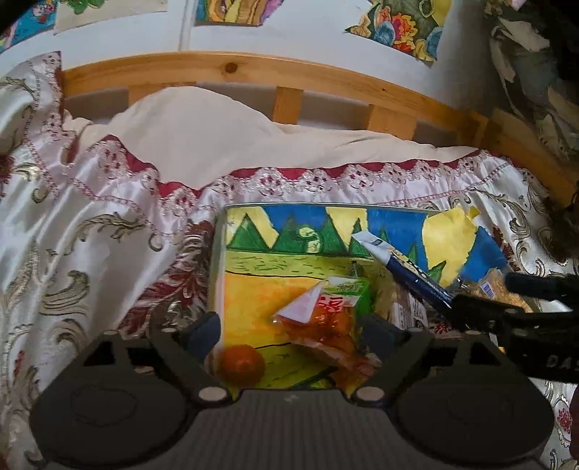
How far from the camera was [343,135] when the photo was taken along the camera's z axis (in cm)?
42.4

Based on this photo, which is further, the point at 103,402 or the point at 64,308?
the point at 64,308

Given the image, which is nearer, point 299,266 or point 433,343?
point 433,343

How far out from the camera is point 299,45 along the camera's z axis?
0.393 metres

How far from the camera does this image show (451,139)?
1.711 feet

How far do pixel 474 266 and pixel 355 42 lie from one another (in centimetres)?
46.2

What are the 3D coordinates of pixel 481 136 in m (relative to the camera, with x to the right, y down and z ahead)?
(0.476, -0.290, 0.503)

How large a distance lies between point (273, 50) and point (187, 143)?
0.255m

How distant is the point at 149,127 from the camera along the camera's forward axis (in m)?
0.297

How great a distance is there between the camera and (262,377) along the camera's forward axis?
185mm

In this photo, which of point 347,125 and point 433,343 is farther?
point 347,125

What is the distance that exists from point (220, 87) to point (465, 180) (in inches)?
18.48

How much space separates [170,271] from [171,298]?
0.072 ft

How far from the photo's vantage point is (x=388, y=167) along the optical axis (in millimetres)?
399

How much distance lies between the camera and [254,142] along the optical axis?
372 millimetres

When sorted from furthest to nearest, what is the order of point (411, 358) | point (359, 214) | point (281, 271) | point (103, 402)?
point (359, 214) → point (281, 271) → point (411, 358) → point (103, 402)

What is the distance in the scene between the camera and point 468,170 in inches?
17.13

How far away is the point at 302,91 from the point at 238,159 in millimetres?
184

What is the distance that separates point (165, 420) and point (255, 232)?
256mm

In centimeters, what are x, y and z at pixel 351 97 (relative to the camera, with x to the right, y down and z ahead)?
(10.8, -28.2, 42.6)

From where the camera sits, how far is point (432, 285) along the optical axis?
0.209m

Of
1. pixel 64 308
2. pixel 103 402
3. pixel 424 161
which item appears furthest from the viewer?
pixel 424 161

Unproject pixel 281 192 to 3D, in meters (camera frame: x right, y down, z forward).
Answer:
(-0.013, -0.075, 0.337)
